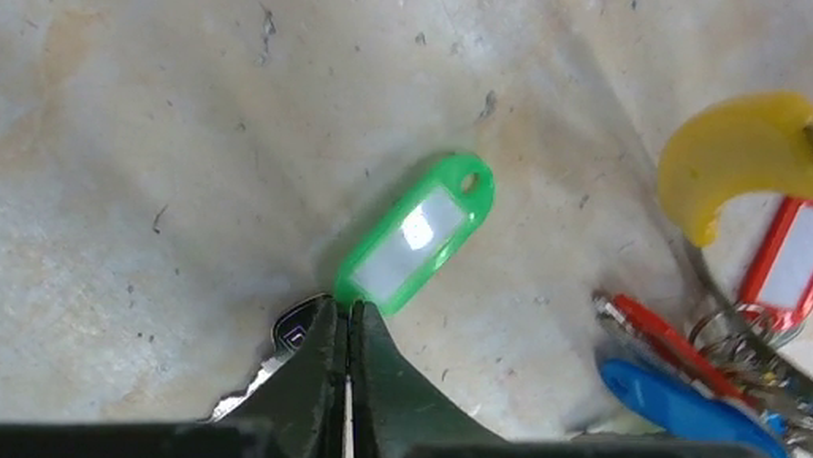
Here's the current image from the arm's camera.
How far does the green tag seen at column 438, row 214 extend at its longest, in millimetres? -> 45mm
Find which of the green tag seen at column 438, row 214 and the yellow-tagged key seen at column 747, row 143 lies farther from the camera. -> the green tag
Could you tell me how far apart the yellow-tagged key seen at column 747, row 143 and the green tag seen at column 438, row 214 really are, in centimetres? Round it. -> 7cm
